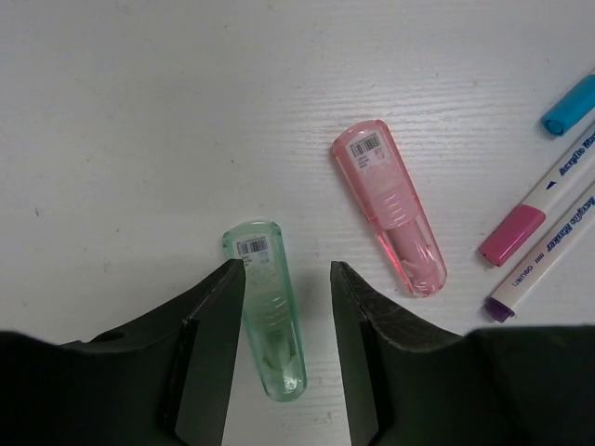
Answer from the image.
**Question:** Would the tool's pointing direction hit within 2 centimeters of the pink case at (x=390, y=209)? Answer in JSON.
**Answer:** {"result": false}

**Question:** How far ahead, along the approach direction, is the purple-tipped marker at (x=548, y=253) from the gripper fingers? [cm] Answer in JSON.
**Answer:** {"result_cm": 1.5}

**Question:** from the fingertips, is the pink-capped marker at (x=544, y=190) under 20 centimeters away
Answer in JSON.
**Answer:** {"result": true}

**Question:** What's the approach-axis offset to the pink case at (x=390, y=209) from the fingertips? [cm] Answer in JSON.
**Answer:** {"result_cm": 2.7}

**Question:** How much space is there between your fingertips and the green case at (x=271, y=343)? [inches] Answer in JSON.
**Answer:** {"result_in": 1.6}

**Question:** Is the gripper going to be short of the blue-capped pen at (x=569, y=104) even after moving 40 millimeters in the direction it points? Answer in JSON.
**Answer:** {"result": true}

